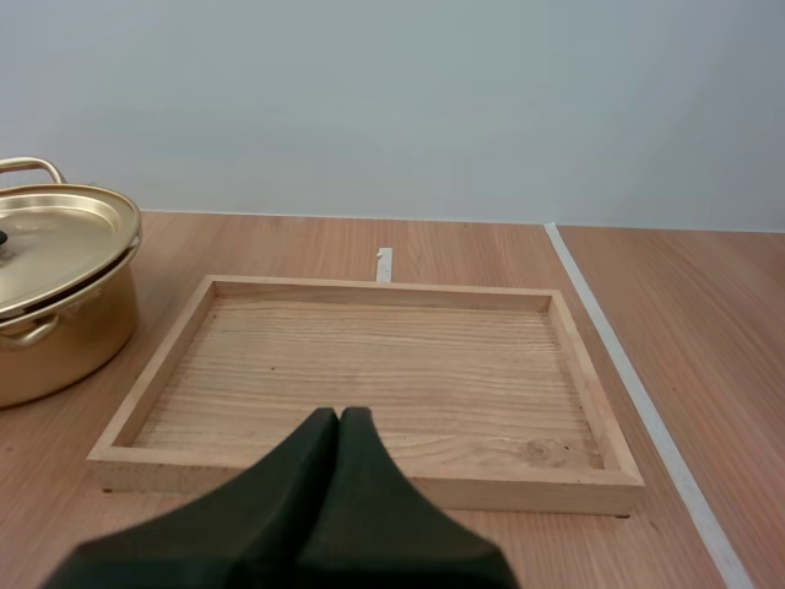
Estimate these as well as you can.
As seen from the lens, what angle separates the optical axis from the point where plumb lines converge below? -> 55°.
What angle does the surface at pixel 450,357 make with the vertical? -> 89°.
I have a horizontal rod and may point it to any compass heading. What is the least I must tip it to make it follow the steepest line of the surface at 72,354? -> 76°.
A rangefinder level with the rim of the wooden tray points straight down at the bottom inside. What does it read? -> 0.6 in.
